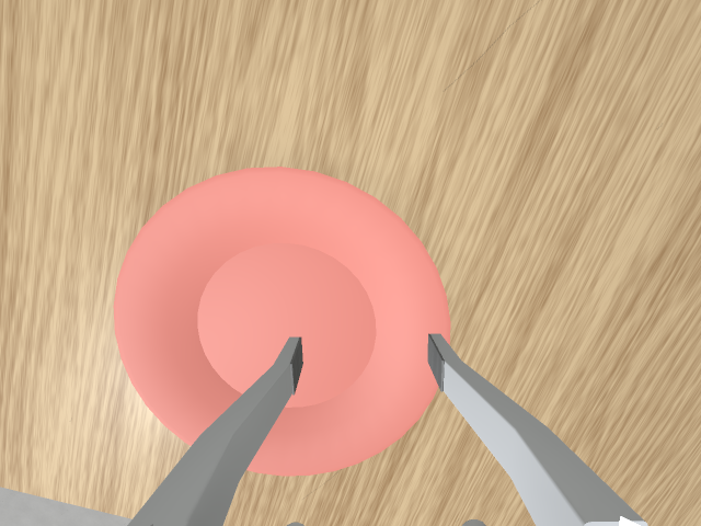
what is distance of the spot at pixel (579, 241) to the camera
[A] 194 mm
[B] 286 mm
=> A
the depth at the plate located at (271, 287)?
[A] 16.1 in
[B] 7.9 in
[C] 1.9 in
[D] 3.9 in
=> B
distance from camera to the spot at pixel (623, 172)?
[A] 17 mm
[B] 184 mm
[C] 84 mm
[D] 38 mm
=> B
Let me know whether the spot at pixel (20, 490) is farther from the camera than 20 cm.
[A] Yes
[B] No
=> A
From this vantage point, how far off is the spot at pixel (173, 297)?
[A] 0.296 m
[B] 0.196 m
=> B
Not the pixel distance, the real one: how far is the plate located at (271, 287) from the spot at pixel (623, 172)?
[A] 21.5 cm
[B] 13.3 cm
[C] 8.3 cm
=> A
